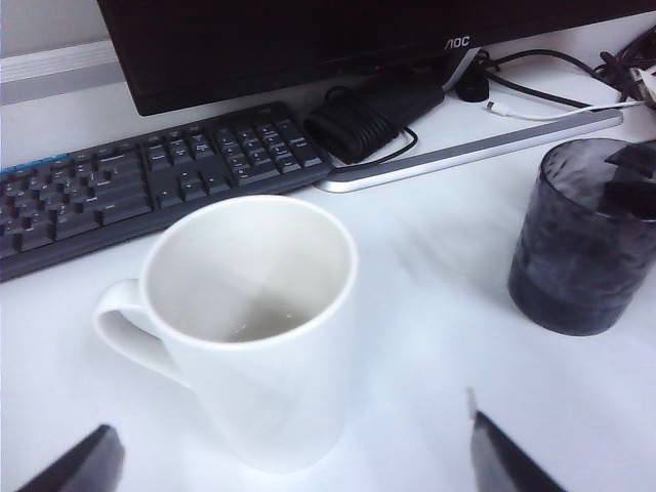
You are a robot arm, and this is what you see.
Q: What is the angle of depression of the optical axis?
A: 44°
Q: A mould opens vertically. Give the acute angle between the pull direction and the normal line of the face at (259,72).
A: 82°
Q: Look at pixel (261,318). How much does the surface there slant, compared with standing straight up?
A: 12°
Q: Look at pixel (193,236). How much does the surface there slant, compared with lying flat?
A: 82°
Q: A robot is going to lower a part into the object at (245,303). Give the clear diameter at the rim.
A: 7.8cm
